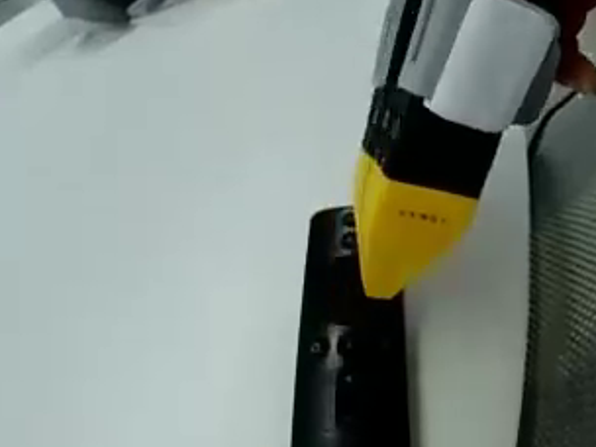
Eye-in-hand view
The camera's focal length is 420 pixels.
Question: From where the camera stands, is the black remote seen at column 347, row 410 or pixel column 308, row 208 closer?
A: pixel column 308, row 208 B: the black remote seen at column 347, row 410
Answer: B

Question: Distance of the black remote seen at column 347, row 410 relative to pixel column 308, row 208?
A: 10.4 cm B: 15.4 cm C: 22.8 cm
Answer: A

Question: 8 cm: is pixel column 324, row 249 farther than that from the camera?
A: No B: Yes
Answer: B

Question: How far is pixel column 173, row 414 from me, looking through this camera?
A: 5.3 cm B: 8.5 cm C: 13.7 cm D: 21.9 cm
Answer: C

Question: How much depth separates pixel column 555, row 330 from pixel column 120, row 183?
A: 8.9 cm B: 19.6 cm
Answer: A

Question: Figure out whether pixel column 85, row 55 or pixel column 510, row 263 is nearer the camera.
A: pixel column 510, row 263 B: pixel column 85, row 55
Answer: A

